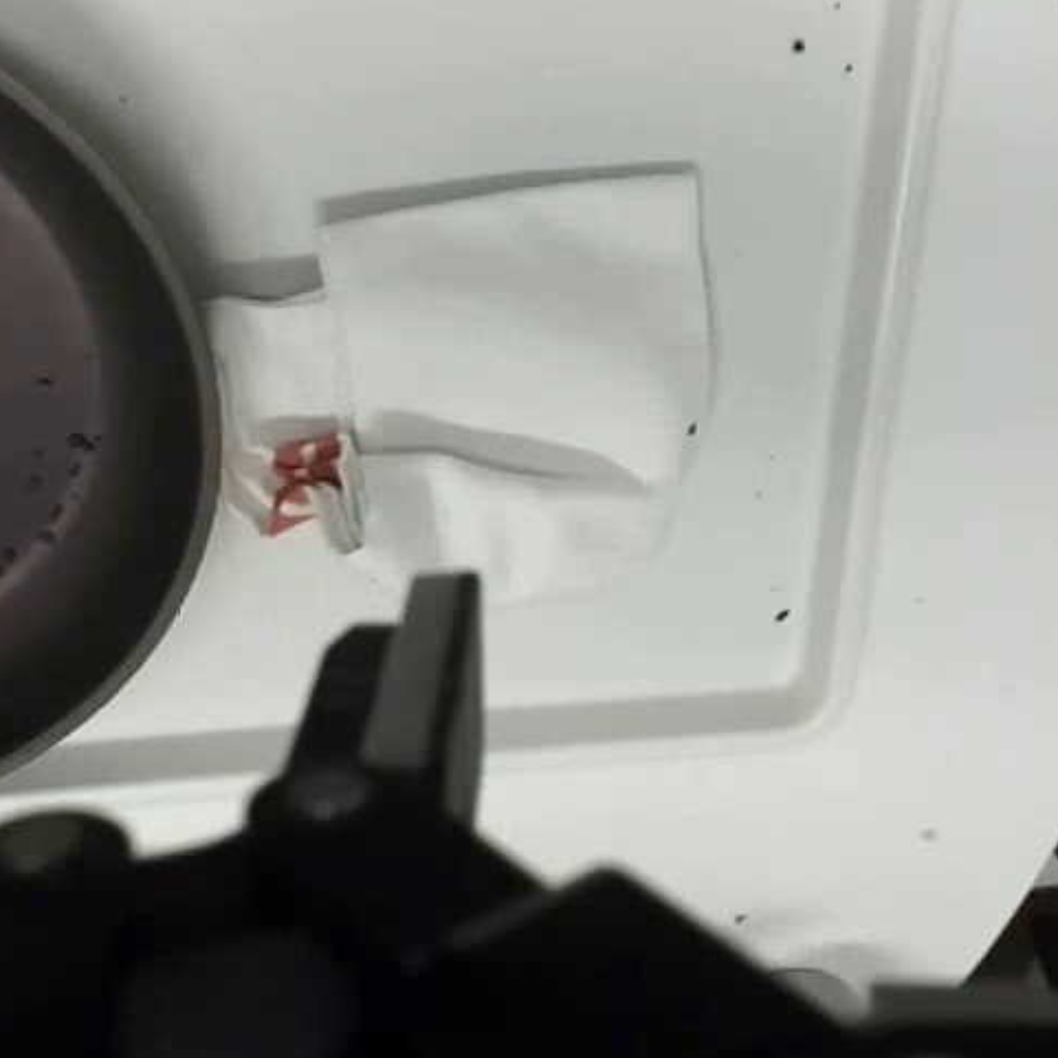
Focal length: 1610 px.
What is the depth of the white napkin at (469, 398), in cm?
61.8
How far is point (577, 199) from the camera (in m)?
0.586
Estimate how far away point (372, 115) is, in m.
0.560
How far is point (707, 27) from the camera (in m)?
0.571
